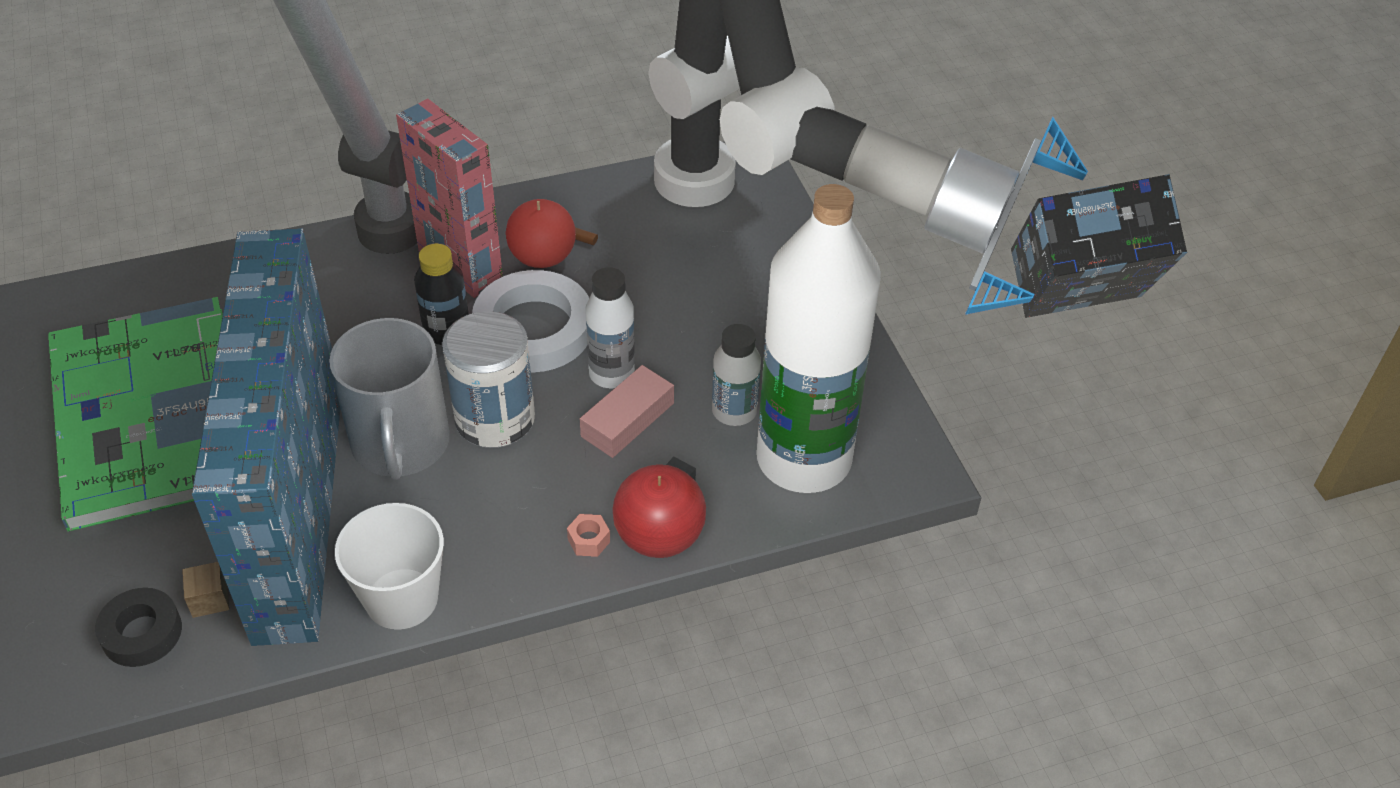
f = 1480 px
> Give the depth of the box @ x=451, y=191 relative to the camera.
The distance between the lens and the box @ x=451, y=191 is 1.39 metres.
> Give me the depth of the book @ x=131, y=410.
From the lens, the book @ x=131, y=410 is about 1.35 metres away.
> Could you estimate how far the cup @ x=392, y=561 is from the camera?
The estimated depth of the cup @ x=392, y=561 from the camera is 1.25 metres.
> Depth reading at the surface at x=789, y=231?
The image puts the surface at x=789, y=231 at a depth of 1.56 metres.
> Depth estimate for the bottle @ x=817, y=347, please.
The bottle @ x=817, y=347 has a depth from the camera of 1.19 metres.
> Checking: how far is the surface at x=392, y=122 from my camera right now?
Relative to the camera, the surface at x=392, y=122 sits at a depth of 2.74 metres.
